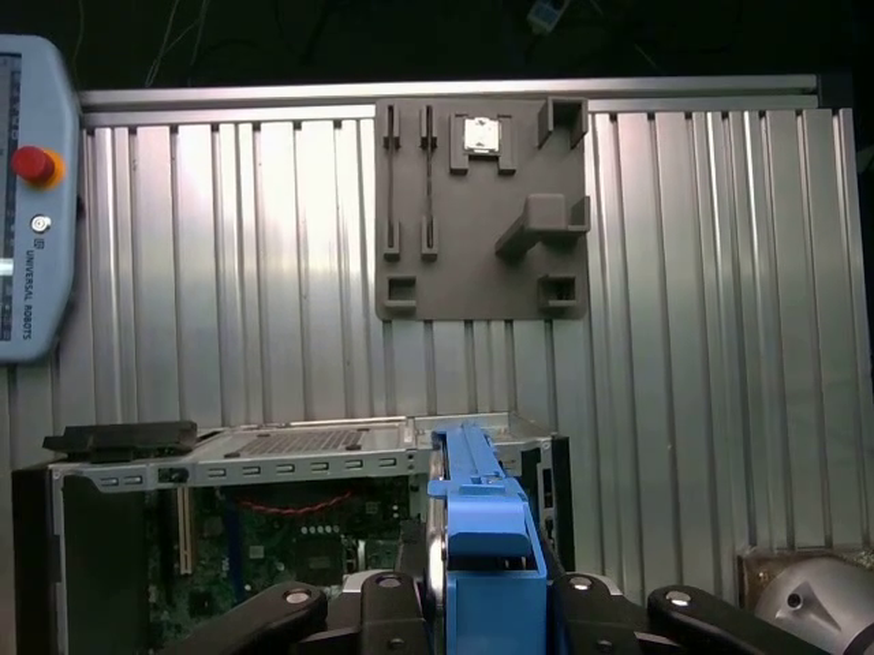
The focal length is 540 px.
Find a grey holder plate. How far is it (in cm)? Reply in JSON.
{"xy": [484, 204], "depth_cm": 53.0}
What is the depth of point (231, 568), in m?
0.50
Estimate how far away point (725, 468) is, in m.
0.54
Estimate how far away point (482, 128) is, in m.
0.52
